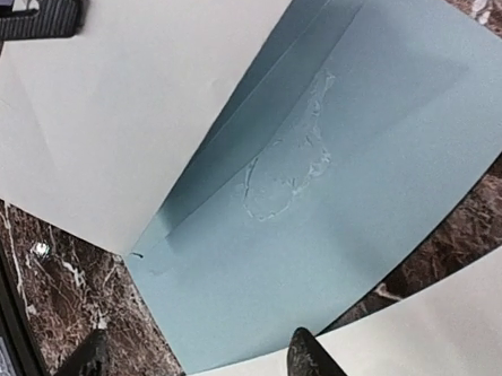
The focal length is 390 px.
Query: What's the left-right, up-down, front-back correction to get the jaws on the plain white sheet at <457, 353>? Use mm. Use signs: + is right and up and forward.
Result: (98, -30, 5)
